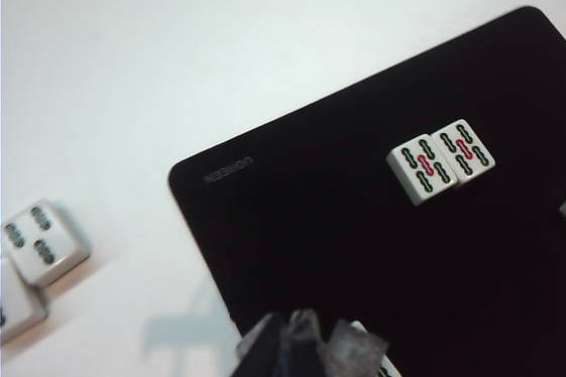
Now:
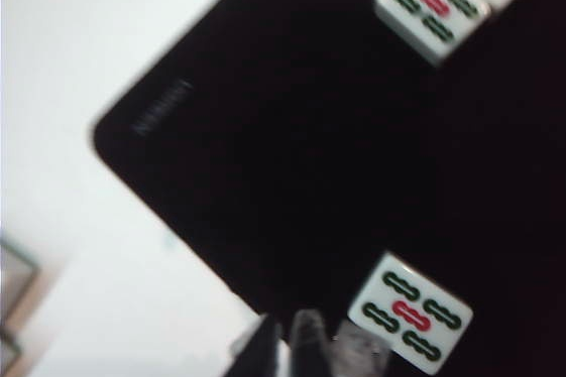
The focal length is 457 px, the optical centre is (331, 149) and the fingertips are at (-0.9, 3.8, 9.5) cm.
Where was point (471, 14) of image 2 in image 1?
[445, 179]
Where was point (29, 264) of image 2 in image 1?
[86, 248]
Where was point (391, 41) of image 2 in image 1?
[391, 180]
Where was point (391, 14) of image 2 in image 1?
[398, 162]
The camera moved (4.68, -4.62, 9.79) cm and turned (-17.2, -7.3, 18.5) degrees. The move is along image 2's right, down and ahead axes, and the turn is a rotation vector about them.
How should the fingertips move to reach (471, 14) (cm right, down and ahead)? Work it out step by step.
In image 1: (445, 179)
Lens distortion: small
Corrected for the turn = (445, 179) rotated by (17.2, 7.3, -18.5) degrees = (495, -11)
Shift in y = -11 - 14 = -25 px
Pixels from centre = -11 - 149 = -160 px
Depth = (focal length * move down - pixels from centre * move ahead) / shift = (457 * (-4.62) - (-160) * 9.79) / (-25) = (-2111.34 - (-1566.4)) / (-25) = -544.94 / (-25) = 21.8 cm
Right of the camera = (x - centre x) * depth / focal length = (471 - 331) * 21.8 / 457 = 6.7 cm
Down from the camera = (y - centre y) * depth / focal length = (14 - 149) * 21.8 / 457 = -6.4 cm
From the fingertips = (right, down, depth) - fingertips = (6.7, -6.4, 21.8) - (-0.9, 3.8, 9.5) = (7.6, -10.2, 12.3) cm
If I closed now, would that point be between the fingertips? no
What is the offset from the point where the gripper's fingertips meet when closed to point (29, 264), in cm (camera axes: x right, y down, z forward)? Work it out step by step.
In image 1: (86, 248)
Lens distortion: small
Corrected for the turn = (86, 248) rotated by (17.2, 7.3, -18.5) degrees = (182, 167)
Shift in x = 182 - 29 = 153 px
Pixels from centre = 182 - 331 = -149 px
Depth = (focal length * move right - pixels from centre * move ahead) / shift = (457 * 4.68 - (-149) * 9.79) / 153 = (2138.76 - (-1458.71)) / 153 = 3597.47 / 153 = 23.5 cm
Right of the camera = (x - centre x) * depth / focal length = (29 - 331) * 23.5 / 457 = -15.5 cm
Down from the camera = (y - centre y) * depth / focal length = (264 - 149) * 23.5 / 457 = 5.9 cm
From the fingertips = (right, down, depth) - fingertips = (-15.5, 5.9, 23.5) - (-0.9, 3.8, 9.5) = (-14.6, 2.1, 14.0) cm
If I closed now, would that point be between the fingertips? no
